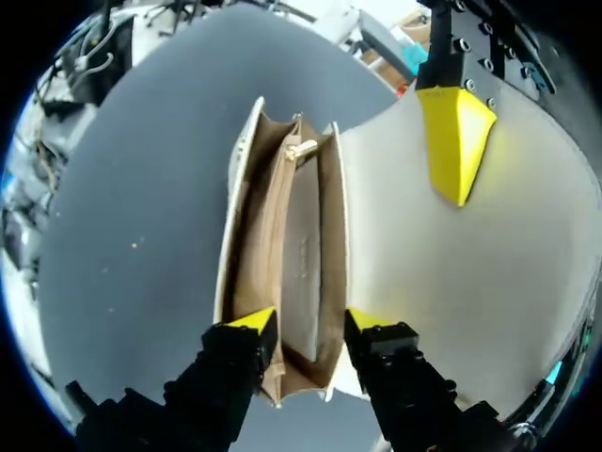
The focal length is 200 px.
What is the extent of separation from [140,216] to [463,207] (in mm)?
246

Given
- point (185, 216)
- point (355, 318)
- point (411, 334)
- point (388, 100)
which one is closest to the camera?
point (411, 334)

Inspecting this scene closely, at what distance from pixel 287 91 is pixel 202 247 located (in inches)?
10.52

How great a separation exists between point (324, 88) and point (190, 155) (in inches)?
11.11

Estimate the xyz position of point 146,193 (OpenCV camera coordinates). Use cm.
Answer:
(-17.0, -4.2, 15.1)

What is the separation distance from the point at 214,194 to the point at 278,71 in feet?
0.837

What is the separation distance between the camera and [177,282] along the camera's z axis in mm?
163

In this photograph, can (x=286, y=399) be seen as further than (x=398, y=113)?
Yes

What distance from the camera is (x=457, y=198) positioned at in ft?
0.192

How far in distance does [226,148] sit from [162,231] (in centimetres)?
11.9

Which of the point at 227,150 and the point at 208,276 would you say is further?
the point at 227,150

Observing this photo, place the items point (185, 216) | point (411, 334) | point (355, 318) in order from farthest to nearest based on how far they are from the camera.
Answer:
point (185, 216) → point (355, 318) → point (411, 334)

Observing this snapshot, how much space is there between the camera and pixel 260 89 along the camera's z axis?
23.6 cm

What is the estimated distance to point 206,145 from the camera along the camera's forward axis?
0.630 feet

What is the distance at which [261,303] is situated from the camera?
11.1 cm

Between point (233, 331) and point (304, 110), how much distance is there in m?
0.314

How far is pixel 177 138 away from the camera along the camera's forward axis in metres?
0.172

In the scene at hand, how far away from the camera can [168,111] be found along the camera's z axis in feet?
0.537

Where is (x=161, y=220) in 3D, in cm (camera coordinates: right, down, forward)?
(-15.0, -1.4, 16.0)

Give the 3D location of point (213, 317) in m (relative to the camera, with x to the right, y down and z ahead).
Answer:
(-0.102, 0.087, 0.177)

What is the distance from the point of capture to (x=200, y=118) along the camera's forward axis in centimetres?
18.8

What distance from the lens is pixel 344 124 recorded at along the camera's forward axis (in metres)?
0.325

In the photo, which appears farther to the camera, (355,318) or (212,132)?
(212,132)
